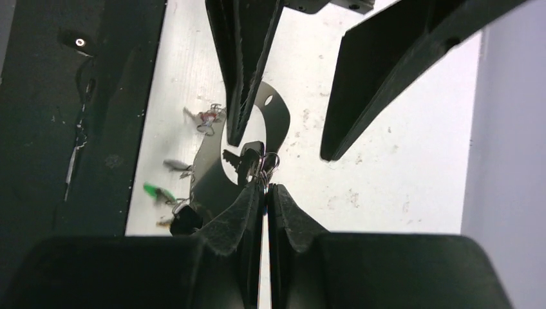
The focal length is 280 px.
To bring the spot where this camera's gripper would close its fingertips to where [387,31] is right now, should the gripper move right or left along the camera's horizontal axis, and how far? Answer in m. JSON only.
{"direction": "right", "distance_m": 0.053}

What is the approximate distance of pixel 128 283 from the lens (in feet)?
0.097

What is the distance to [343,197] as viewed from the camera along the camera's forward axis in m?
0.478

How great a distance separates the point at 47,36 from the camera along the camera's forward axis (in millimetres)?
285

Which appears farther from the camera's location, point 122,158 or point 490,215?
point 490,215

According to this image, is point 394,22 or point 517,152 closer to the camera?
point 394,22

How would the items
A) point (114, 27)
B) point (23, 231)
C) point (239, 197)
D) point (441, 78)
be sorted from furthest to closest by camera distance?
point (441, 78) → point (114, 27) → point (23, 231) → point (239, 197)

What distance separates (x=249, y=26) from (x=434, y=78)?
61.9cm

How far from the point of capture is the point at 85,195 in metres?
0.303

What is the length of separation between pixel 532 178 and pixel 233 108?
733 mm

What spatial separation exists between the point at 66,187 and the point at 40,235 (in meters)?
0.054

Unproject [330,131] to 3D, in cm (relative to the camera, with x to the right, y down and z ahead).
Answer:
(3.3, -1.3, 15.6)

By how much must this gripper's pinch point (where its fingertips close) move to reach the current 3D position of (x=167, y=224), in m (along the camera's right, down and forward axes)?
(-0.126, 0.069, 0.196)

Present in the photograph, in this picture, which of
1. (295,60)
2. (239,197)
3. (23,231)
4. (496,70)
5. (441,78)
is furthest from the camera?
(496,70)

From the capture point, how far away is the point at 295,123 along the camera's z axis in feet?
1.412

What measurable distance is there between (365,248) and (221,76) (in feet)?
1.213

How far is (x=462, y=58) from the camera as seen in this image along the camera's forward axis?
0.645 metres

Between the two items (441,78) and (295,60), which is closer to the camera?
(295,60)

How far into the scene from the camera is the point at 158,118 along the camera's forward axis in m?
0.339

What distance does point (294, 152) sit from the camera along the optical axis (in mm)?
431

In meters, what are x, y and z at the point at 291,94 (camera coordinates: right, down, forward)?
(0.032, -0.090, 0.428)

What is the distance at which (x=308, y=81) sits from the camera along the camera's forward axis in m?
0.442

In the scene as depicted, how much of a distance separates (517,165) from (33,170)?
0.855 meters

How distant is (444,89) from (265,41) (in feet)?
2.104

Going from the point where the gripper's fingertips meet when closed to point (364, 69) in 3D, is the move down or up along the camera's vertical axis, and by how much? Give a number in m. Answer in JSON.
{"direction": "up", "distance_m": 0.059}

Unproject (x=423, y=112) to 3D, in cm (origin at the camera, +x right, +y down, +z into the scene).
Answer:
(31.7, -8.6, 57.9)

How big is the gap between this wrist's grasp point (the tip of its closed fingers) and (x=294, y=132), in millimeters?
288
